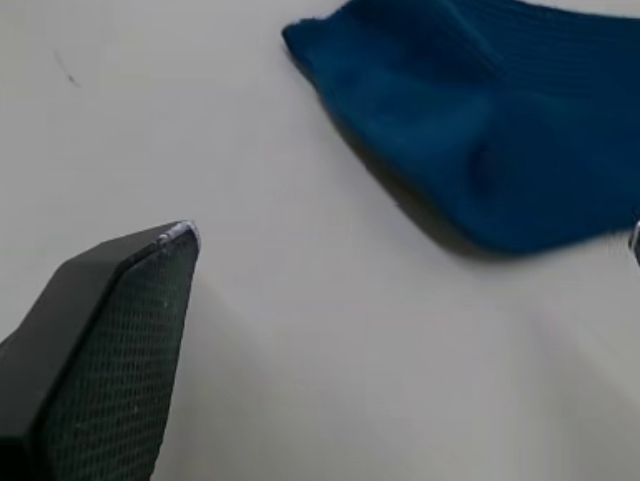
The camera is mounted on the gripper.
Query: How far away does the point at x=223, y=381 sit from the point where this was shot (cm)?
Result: 11.4 centimeters
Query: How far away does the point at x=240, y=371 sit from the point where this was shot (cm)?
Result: 11.6 centimeters
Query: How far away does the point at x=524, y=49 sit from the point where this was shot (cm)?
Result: 18.0 centimeters
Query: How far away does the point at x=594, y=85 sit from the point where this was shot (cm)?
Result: 18.2 centimeters
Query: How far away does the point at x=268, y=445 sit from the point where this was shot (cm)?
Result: 11.1 centimeters
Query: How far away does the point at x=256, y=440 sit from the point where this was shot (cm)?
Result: 11.1 centimeters
